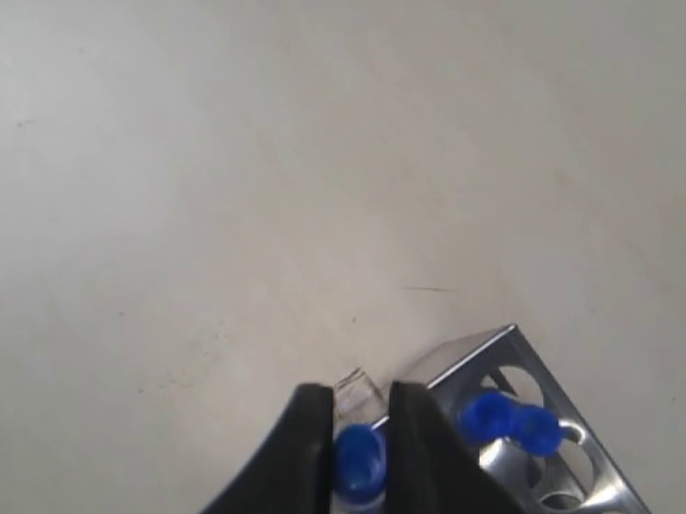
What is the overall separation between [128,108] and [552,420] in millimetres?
221

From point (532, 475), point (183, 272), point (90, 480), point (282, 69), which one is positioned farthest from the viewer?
point (282, 69)

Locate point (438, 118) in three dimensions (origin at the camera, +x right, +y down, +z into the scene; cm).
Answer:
(4.5, -6.5, 31.7)

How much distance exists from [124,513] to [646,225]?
25.6 cm

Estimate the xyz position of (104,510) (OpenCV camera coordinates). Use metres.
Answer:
(-0.090, 0.096, 0.263)

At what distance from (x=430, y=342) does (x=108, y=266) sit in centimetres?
13.7

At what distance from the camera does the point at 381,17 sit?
0.325 m

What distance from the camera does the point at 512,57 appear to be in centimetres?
32.8

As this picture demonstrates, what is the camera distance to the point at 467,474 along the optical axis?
0.086 m

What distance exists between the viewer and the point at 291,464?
8.8cm

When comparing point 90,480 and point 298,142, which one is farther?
point 298,142

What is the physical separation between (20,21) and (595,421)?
0.304 m

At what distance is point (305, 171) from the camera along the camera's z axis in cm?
30.3

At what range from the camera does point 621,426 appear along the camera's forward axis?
0.294 meters

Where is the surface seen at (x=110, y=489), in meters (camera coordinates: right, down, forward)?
(-0.088, 0.088, 0.265)

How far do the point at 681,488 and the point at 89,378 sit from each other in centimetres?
25.0

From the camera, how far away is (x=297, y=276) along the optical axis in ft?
0.958

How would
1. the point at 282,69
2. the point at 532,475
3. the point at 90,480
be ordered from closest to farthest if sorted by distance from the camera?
the point at 532,475 < the point at 90,480 < the point at 282,69

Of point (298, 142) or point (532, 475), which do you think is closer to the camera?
point (532, 475)

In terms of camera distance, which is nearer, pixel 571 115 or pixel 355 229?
pixel 355 229

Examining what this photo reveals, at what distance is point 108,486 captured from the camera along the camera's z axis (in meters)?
0.265

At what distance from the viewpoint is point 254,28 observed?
12.44 inches

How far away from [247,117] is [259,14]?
2.03 inches
